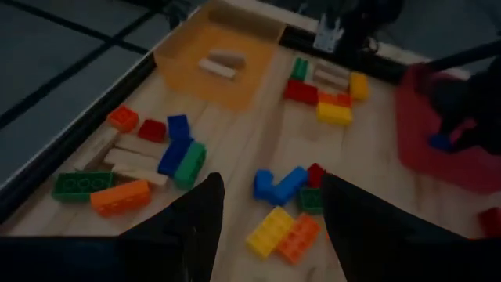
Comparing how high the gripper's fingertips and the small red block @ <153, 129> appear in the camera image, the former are lower.
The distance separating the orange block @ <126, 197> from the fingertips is 0.262 m.
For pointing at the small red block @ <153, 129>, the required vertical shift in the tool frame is down.
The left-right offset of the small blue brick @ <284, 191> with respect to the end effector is 0.034 m to the right.
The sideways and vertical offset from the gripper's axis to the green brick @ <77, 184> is 0.231 m to the left and 0.101 m down.
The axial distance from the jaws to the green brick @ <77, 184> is 0.182 m.
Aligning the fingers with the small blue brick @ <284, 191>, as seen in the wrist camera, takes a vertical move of 0.127 m down.
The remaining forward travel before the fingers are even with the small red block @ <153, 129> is 0.272 m.
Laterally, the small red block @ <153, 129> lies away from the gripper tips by 0.161 m to the left.
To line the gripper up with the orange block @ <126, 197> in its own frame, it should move 0.164 m to the left and 0.111 m down.
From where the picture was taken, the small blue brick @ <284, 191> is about 0.350 m away.
